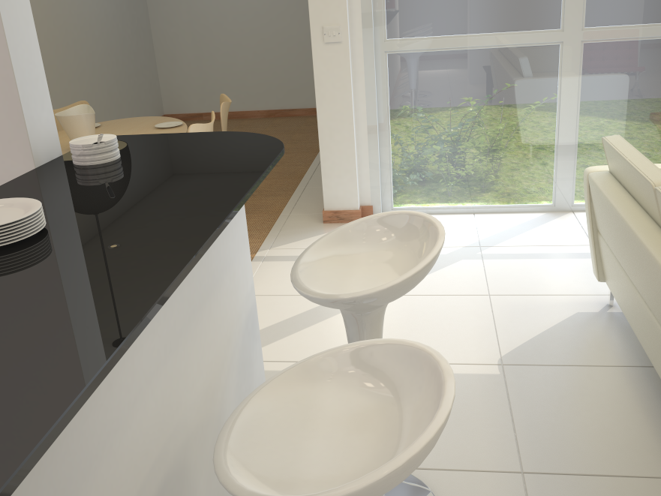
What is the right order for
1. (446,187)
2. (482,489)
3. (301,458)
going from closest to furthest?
(301,458) → (482,489) → (446,187)

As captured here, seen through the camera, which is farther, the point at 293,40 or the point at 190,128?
the point at 293,40

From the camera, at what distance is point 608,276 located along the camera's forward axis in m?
3.22

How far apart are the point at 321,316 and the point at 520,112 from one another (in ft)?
7.02

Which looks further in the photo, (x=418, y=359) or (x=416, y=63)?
(x=416, y=63)

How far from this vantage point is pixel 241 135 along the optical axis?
2.22 metres

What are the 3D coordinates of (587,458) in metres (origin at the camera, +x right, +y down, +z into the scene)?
(0.93, 0.76, 2.42)

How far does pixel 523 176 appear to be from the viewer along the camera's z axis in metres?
4.74

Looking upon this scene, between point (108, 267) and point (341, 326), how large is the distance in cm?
230

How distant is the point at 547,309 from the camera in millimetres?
3461

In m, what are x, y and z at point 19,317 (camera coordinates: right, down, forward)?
(-0.49, 0.11, 1.06)

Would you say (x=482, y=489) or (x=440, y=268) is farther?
(x=440, y=268)

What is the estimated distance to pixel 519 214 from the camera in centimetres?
478

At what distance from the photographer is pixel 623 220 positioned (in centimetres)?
258

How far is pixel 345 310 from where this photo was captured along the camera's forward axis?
1876mm

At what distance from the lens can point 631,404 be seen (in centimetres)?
269

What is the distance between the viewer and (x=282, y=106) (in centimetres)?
889

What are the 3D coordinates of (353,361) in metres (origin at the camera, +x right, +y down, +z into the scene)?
(0.05, 0.24, 1.39)

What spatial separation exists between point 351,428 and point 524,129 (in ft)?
12.4

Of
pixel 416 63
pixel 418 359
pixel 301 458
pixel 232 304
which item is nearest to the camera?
pixel 301 458

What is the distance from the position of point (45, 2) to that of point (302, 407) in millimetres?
6286

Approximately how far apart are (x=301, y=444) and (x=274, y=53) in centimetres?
798

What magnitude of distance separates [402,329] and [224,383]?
174 centimetres
